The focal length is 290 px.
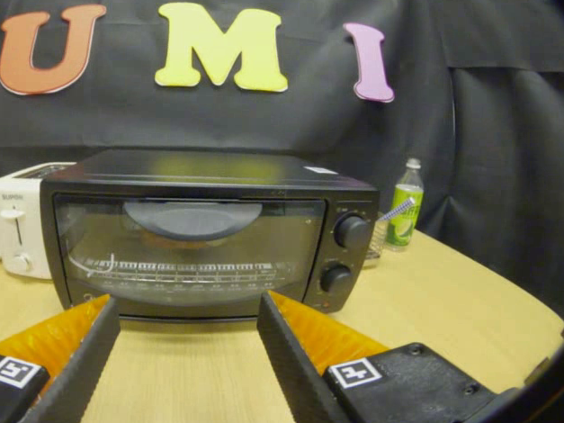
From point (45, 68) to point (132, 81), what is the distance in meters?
0.272

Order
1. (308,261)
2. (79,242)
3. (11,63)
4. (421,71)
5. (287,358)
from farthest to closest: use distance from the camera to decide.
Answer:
1. (421,71)
2. (11,63)
3. (308,261)
4. (79,242)
5. (287,358)

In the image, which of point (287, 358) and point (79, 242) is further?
point (79, 242)

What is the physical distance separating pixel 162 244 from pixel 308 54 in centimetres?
82.9

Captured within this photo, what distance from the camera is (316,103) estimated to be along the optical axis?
0.832 m

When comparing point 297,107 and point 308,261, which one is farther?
point 297,107

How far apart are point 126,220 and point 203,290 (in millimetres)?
107

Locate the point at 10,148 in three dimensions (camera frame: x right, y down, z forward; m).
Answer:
(-0.709, -0.190, 0.521)

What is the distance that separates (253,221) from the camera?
0.262 metres

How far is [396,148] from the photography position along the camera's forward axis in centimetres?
99.4

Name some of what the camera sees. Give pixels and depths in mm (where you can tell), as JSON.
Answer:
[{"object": "wooden table", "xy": [184, 400], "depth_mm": 197}, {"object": "green bottle", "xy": [405, 217], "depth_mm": 582}, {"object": "white toaster", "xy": [19, 229], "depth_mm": 258}, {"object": "toaster oven", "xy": [207, 232]}]

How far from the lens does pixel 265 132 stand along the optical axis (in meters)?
0.798

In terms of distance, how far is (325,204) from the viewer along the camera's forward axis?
282 mm

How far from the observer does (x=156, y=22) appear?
23.95 inches

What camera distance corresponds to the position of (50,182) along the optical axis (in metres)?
0.191

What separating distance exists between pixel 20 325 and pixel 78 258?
0.464 ft

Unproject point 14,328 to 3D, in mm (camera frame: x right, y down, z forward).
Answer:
(-275, 162, 199)

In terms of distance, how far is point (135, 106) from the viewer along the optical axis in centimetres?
64.8
